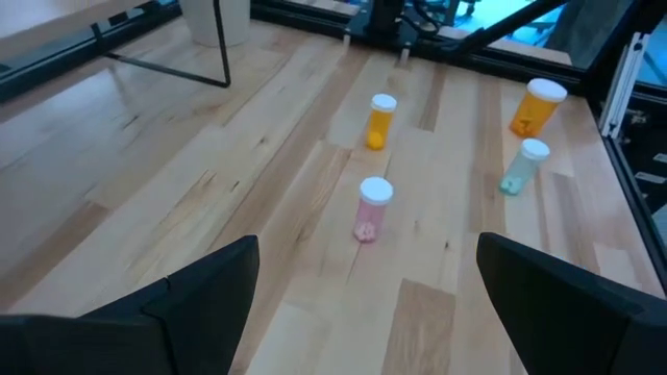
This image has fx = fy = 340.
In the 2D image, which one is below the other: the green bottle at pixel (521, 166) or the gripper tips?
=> the gripper tips
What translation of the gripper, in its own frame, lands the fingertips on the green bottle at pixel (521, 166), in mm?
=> right: 180 mm, then down: 39 mm, then forward: 239 mm
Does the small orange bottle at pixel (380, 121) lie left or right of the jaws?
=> right
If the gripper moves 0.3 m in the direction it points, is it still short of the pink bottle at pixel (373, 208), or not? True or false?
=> false
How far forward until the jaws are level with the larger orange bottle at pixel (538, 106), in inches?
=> around 13.4 in
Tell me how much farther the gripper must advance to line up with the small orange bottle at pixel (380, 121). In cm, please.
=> around 28.6 cm
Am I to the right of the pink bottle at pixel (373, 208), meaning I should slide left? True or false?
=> false
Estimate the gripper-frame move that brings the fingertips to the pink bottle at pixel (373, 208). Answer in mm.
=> right: 19 mm, then down: 52 mm, then forward: 156 mm
